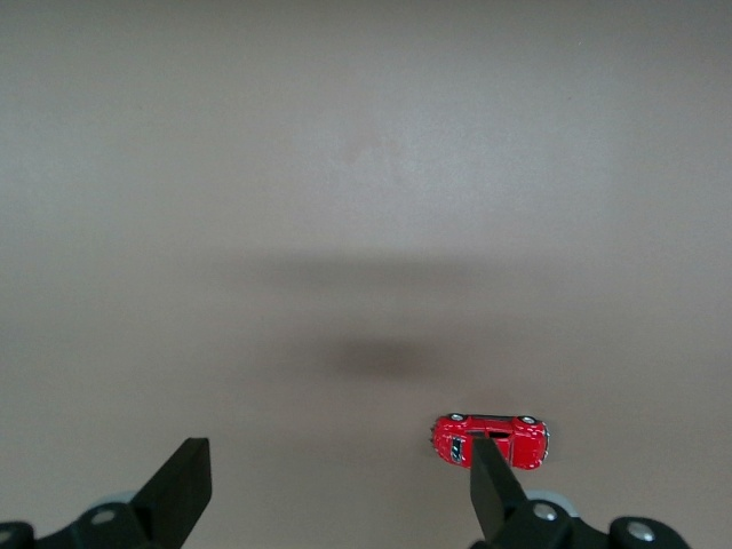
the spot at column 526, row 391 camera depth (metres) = 0.392
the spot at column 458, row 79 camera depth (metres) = 0.357
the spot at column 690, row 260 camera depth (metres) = 0.361
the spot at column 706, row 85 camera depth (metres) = 0.343
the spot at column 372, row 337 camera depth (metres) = 0.398
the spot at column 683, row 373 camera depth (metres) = 0.376
